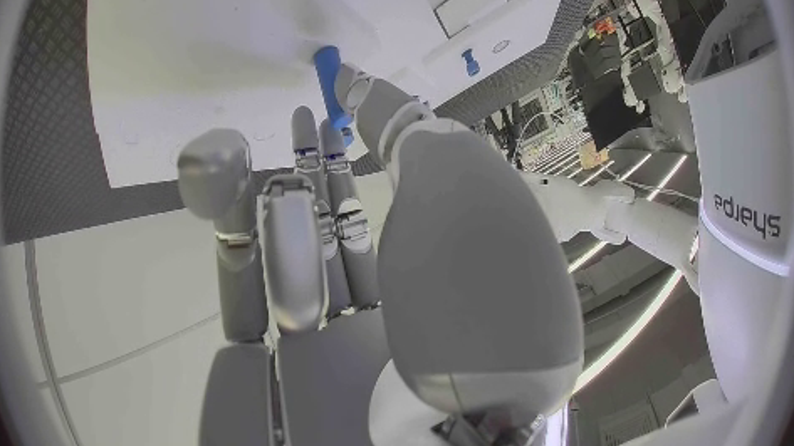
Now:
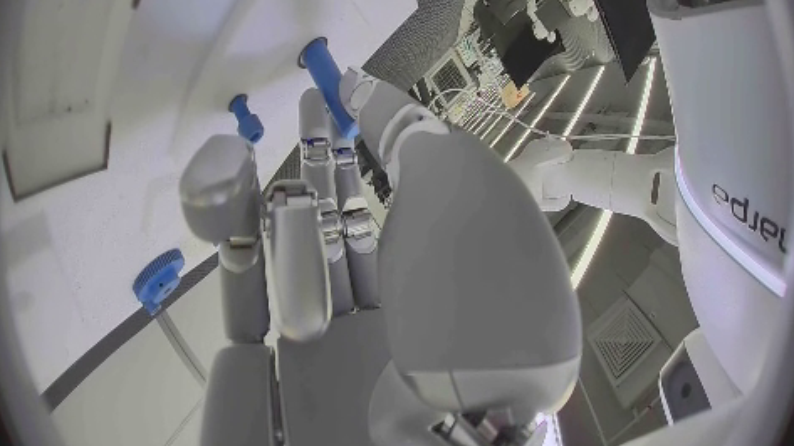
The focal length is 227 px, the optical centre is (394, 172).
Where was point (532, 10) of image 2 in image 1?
[626, 74]
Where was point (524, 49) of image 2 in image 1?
[610, 111]
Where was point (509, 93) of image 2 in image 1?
[588, 152]
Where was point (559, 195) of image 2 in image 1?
[617, 230]
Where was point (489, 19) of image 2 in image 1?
[581, 69]
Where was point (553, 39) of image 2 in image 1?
[641, 109]
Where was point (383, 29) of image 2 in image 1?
[528, 34]
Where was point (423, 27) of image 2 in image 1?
[544, 47]
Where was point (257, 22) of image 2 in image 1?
out of view
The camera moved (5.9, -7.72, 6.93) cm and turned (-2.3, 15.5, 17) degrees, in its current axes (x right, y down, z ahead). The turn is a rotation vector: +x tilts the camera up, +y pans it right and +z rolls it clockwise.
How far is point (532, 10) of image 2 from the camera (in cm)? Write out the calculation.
Match in image 1: (626, 74)
Lens distortion: too large to triangulate
Depth by eye: about 173.4 cm
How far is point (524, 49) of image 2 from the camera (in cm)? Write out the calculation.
Match in image 1: (610, 111)
Lens distortion: too large to triangulate
Depth by eye: about 215.6 cm
